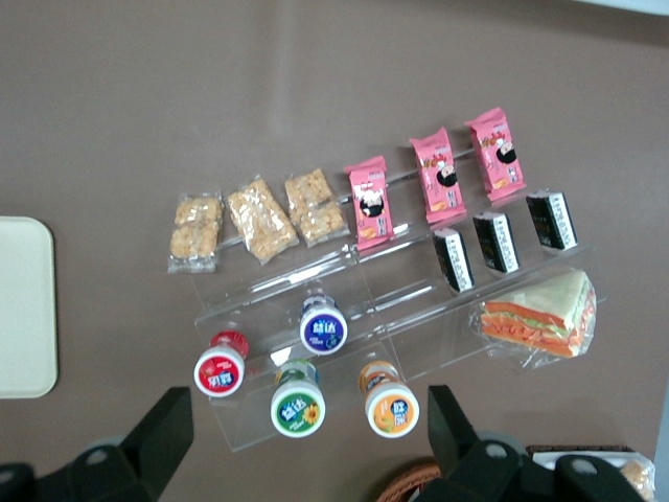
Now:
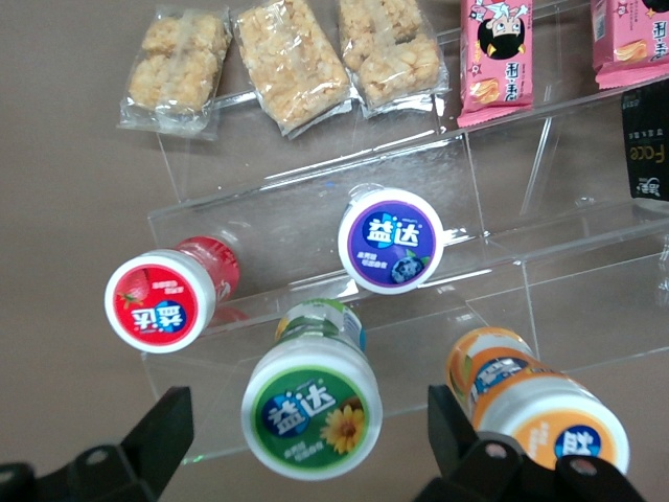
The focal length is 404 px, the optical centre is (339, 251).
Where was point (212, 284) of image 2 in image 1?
[242, 359]
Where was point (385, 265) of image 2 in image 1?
[322, 342]
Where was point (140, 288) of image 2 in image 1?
[210, 367]
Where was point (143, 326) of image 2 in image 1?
[213, 385]
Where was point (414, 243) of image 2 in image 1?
[334, 331]
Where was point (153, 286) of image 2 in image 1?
[216, 365]
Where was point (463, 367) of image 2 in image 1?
[363, 382]
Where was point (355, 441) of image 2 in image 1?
[316, 418]
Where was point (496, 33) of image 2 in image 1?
[369, 205]
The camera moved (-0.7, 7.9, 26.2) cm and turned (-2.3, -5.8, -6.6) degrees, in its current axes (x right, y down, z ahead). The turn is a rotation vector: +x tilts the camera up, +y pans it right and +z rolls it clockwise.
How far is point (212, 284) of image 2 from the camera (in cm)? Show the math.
Match in image 1: (242, 359)
Lens distortion: small
With the camera's turn undone = (242, 359) rotated by (2.3, 5.8, 6.6) degrees = (275, 331)
Parallax in x = 275 - 212 = 63 px
Pixels from centre = 275 - 339 = -64 px
Depth = (focal length * move right - pixels from centre * move ahead) / parallax = (404 * (-0.7) - (-64) * 26.2) / 63 = (-282.8 - (-1676.8)) / 63 = 1394 / 63 = 22.1 cm
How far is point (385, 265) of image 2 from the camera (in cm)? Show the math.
Match in image 1: (322, 342)
Lens distortion: small
With the camera's turn undone = (322, 342) rotated by (2.3, 5.8, 6.6) degrees = (353, 325)
Parallax in y = 325 - 265 = 60 px
Pixels from centre = 325 - 251 = 74 px
Depth = (focal length * move down - pixels from centre * move ahead) / parallax = (404 * 7.9 - 74 * 26.2) / 60 = (3191.6 - 1938.8) / 60 = 1252.8 / 60 = 20.9 cm
